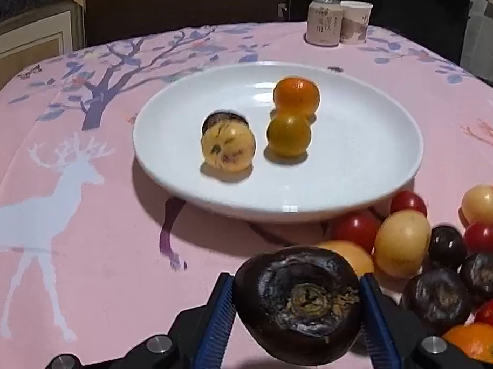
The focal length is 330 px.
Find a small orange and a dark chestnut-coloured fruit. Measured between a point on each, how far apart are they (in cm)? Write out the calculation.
Small orange: pixel (481, 342), depth ≈ 13.3 cm
Dark chestnut-coloured fruit: pixel (295, 298), depth ≈ 10.5 cm
Offset in the image plane ≈ 9.9 cm
Depth offset = 13.3 − 10.5 = 2.8 cm
Total distance = √(offset in the image plane² + depth offset²) = √(9.9² + 2.8²) = 10.3 cm
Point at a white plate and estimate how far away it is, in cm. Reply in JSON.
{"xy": [364, 153], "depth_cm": 29.9}
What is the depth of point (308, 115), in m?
0.323
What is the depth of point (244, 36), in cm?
58.1
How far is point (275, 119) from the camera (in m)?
0.267
